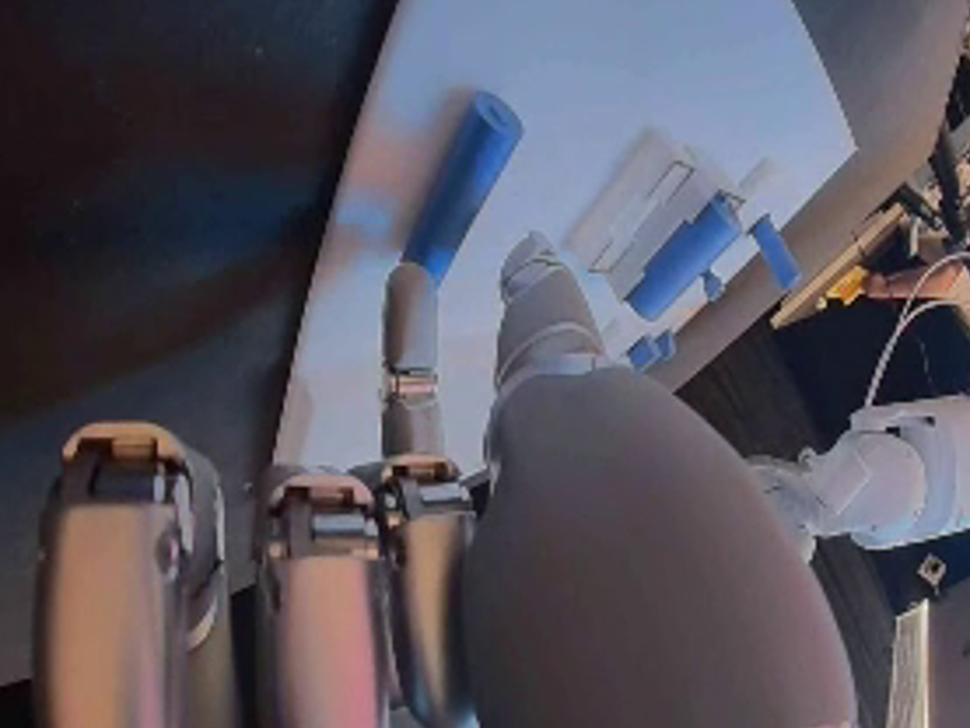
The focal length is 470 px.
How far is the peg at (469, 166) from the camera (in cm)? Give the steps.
Physical size: about 4.2 cm
Opposite edges: (421, 264), (502, 101)
Size in the image = sqrt((502 - 421)^2 + (264 - 101)^2) = 182 px
Depth = focal length * physical size / size in the image = 470 * 4.2 / 182 = 10.8 cm
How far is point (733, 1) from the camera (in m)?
0.117
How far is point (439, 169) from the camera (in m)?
0.122
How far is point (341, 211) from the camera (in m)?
0.115
